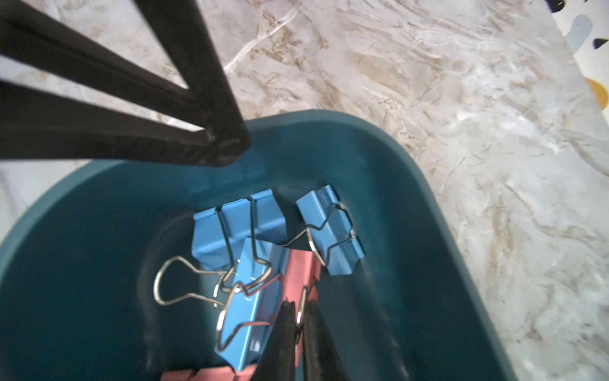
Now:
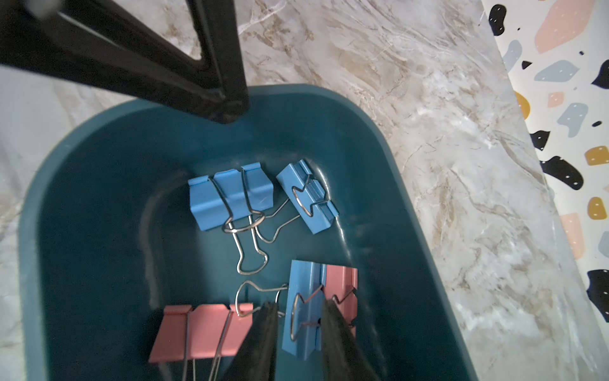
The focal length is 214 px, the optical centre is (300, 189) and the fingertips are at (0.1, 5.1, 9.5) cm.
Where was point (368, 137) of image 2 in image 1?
[394, 163]
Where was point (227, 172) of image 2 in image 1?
[235, 202]
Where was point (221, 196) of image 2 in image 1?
[225, 235]
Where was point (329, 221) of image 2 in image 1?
[351, 265]
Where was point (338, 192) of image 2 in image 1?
[364, 227]
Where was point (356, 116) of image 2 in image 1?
[378, 139]
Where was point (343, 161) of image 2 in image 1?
[367, 192]
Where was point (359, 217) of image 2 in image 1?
[389, 257]
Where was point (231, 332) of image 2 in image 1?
out of view
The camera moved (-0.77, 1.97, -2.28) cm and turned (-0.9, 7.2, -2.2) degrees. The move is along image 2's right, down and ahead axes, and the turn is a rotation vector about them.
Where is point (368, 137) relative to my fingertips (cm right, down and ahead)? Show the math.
Same point in image 1: (394, 163)
Lens distortion: small, but non-square pixels can throw off triangulation
Estimated depth ~ 13.1 cm
Right of the camera ~ 4.2 cm
Down from the camera ~ -2.9 cm
From the fingertips = (right, down, depth) - fingertips = (4.2, -2.9, 13.1) - (0.1, 5.1, 9.5) = (4.1, -8.0, 3.6) cm
Would closing now pinch that exact spot? no
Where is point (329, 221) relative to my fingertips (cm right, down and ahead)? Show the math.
Same point in image 1: (351, 265)
Lens distortion: small
Corrected for the turn = (351, 265) rotated by (0.9, -7.2, 2.2) degrees = (320, 261)
Shift in y = 261 - 221 = 40 px
Pixels from centre = 261 - 189 = 72 px
Depth = (focal length * move down - pixels from centre * move ahead) / shift = (214 * 1.97 - 72 * (-2.28)) / 40 = (421.58 - (-164.16)) / 40 = 585.74 / 40 = 14.6 cm
Right of the camera = (x - centre x) * depth / focal length = (329 - 300) * 14.6 / 214 = 2.0 cm
Down from the camera = (y - centre y) * depth / focal length = (221 - 189) * 14.6 / 214 = 2.2 cm
From the fingertips = (right, down, depth) - fingertips = (2.0, 2.2, 14.6) - (0.1, 5.1, 9.5) = (1.9, -2.9, 5.1) cm
Would closing now pinch that exact spot? no
